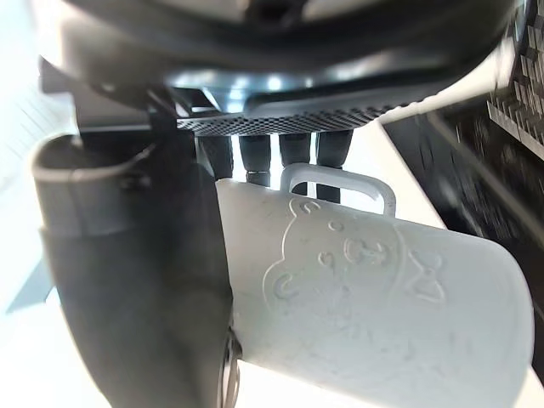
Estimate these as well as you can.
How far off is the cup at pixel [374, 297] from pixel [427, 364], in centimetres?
Around 2.0 cm.
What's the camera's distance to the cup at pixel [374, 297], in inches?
Around 2.8 in.
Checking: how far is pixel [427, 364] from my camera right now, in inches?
Around 2.6 in.
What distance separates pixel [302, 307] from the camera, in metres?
Around 0.073 m.
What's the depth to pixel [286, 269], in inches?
Around 3.0 in.
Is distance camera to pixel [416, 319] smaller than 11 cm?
Yes.
